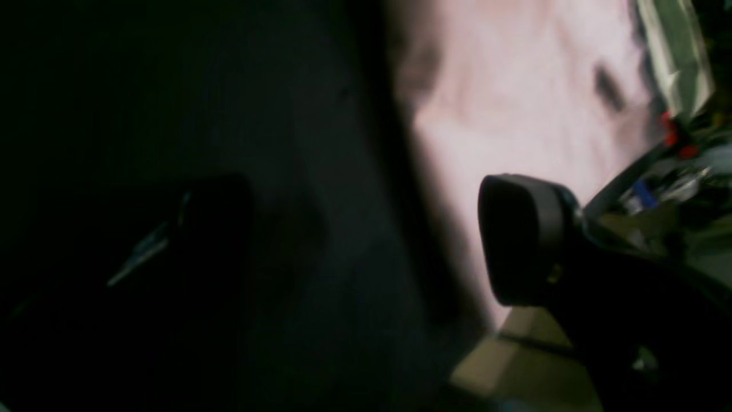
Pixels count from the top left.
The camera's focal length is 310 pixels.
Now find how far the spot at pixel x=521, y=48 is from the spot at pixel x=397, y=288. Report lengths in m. 0.179 meters or so.
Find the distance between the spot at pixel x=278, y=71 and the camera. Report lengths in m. Its depth is about 0.117 meters.
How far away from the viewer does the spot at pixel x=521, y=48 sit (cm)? Roughly 20.5 centimeters from the viewpoint.
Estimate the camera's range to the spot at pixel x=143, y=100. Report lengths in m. That's 0.093 meters.
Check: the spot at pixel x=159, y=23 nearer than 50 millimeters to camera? No.
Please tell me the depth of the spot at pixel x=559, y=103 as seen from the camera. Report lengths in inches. About 9.2 inches.
